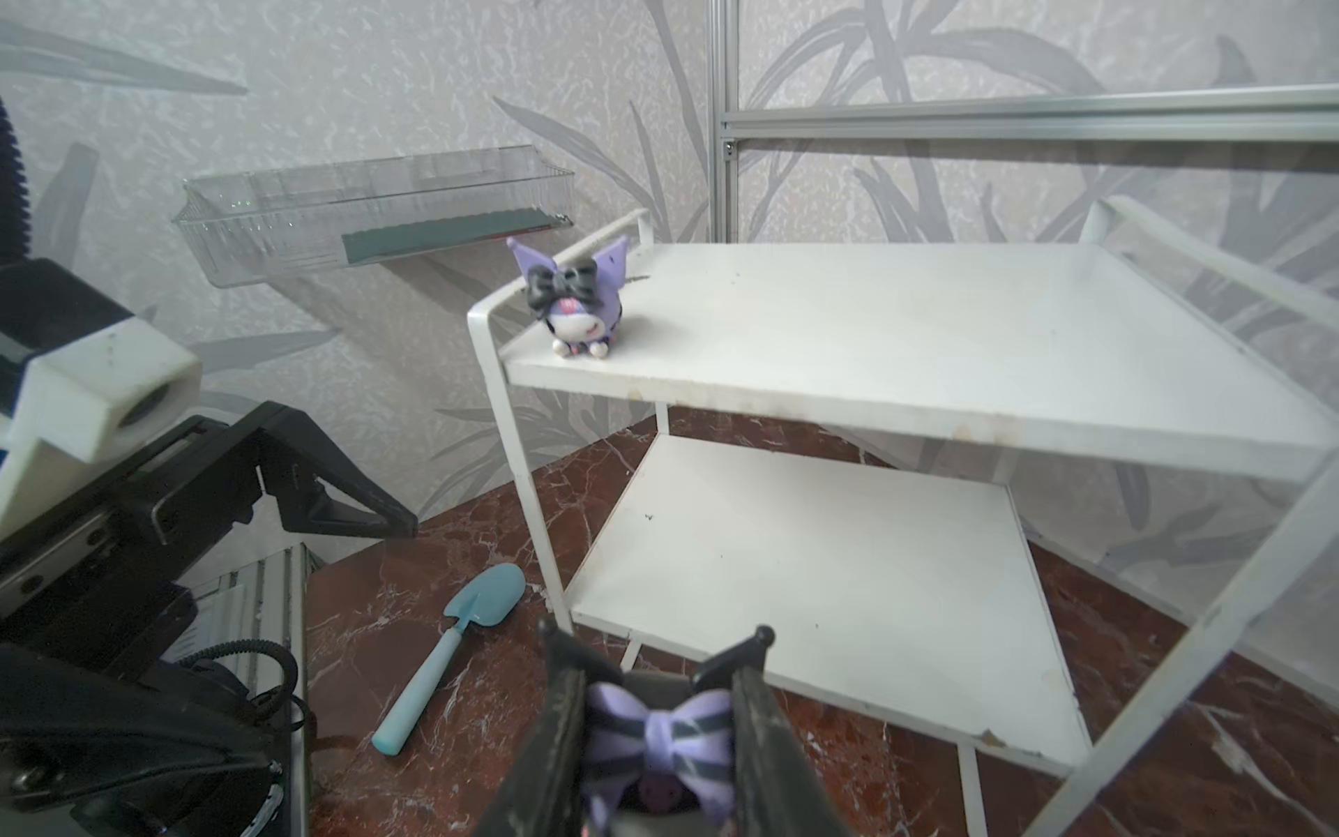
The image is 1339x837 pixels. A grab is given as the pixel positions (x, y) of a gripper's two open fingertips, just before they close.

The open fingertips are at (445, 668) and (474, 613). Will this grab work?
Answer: No

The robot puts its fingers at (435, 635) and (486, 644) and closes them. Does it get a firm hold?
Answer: Yes

